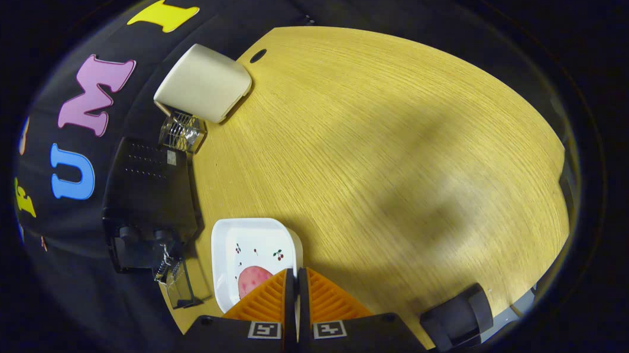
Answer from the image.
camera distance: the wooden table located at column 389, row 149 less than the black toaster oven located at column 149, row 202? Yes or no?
Yes
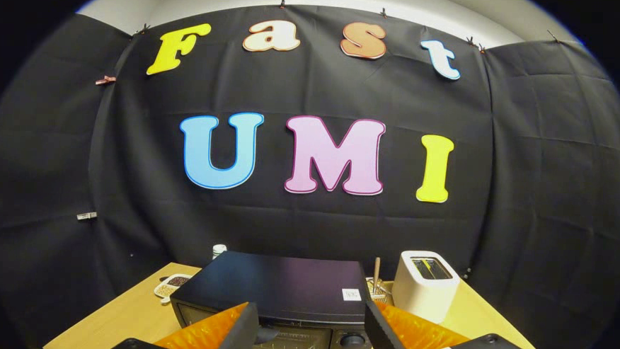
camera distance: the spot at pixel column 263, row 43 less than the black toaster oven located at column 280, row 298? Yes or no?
No
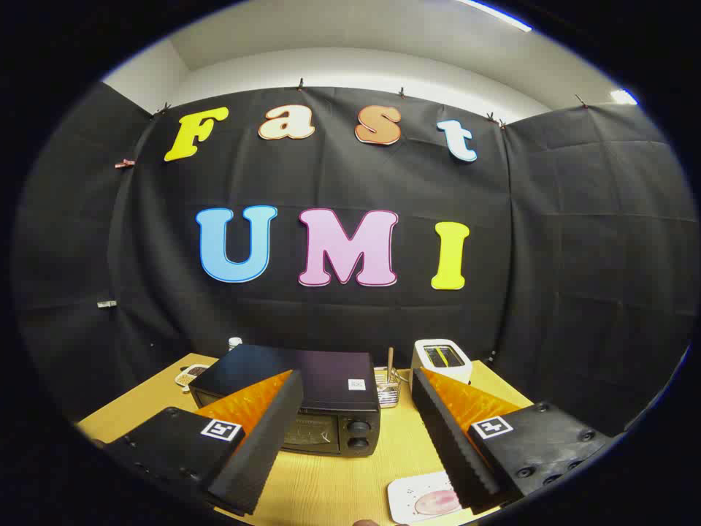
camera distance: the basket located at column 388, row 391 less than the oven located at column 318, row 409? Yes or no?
No
